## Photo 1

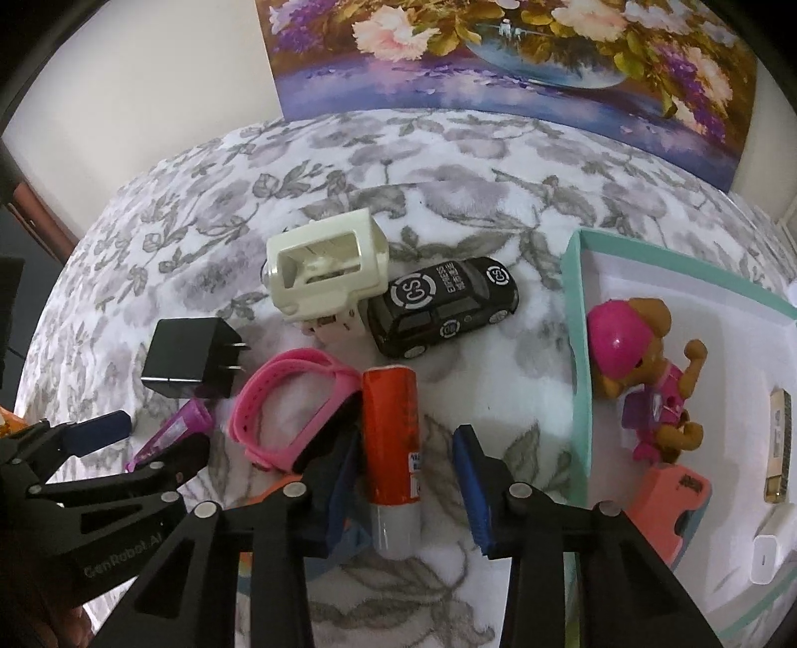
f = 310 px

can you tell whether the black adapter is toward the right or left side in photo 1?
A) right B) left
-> B) left
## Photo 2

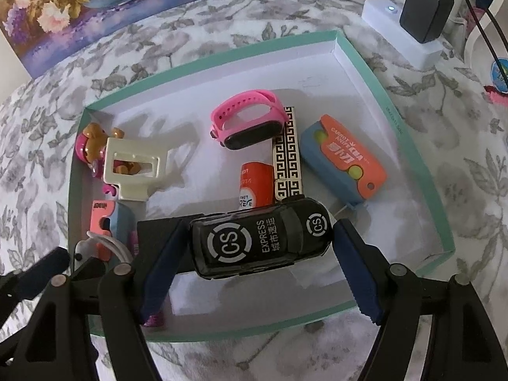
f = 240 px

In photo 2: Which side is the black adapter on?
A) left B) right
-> B) right
